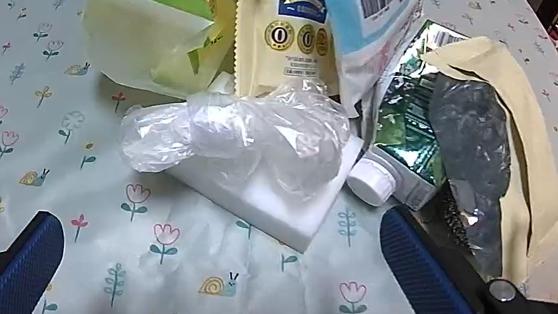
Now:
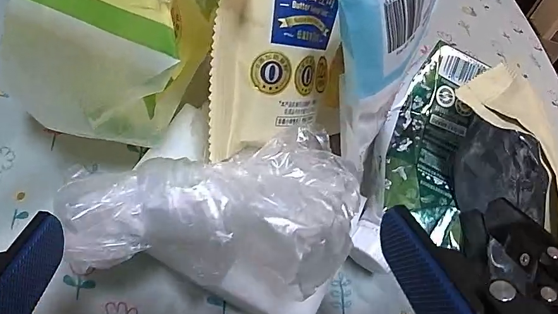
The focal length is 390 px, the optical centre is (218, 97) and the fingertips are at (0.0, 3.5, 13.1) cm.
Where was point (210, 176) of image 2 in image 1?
[238, 101]
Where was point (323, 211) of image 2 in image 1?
[318, 127]
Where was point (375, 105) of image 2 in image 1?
[359, 60]
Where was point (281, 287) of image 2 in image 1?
[291, 198]
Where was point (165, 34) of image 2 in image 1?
[203, 5]
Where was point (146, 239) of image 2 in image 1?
[192, 145]
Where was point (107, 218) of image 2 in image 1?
[164, 130]
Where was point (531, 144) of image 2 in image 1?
[486, 88]
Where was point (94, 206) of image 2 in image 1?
[154, 122]
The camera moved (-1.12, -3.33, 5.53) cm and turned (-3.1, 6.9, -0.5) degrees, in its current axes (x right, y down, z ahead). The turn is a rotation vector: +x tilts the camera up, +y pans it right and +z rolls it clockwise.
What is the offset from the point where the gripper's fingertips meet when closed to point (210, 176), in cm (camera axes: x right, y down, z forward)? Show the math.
Match in image 1: (238, 101)
Lens distortion: small
Without the rotation = (238, 101) rotated by (3.1, -6.9, 0.5) degrees = (191, 80)
Parallax in y = 80 - 176 = -96 px
Pixels from centre = 80 - 97 = -17 px
Depth = (focal length * move down - pixels from centre * move ahead) / parallax = (390 * (-3.33) - (-17) * 5.53) / (-96) = (-1298.7 - (-94.01)) / (-96) = -1204.69 / (-96) = 12.5 cm
Right of the camera = (x - centre x) * depth / focal length = (210 - 218) * 12.5 / 390 = -0.3 cm
Down from the camera = (y - centre y) * depth / focal length = (176 - 97) * 12.5 / 390 = 2.5 cm
Offset = (right, down, depth) - fingertips = (-0.3, 2.5, 12.5) - (0.0, 3.5, 13.1) = (-0.3, -1.0, -0.6) cm
Would the fingertips close on that exact spot? yes
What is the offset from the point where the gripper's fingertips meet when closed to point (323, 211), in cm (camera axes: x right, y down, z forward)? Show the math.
Match in image 1: (318, 127)
Lens distortion: small
Without the rotation = (318, 127) rotated by (3.1, -6.9, 0.5) degrees = (269, 106)
Parallax in y = 106 - 211 = -105 px
Pixels from centre = 106 - 97 = 9 px
Depth = (focal length * move down - pixels from centre * move ahead) / parallax = (390 * (-3.33) - 9 * 5.53) / (-105) = (-1298.7 - 49.77) / (-105) = -1348.47 / (-105) = 12.8 cm
Right of the camera: about 3.7 cm
Down from the camera: about 4.0 cm
Offset = (right, down, depth) - fingertips = (3.7, 4.0, 12.8) - (0.0, 3.5, 13.1) = (3.7, 0.5, -0.3) cm
Would the fingertips close on that exact spot? maybe
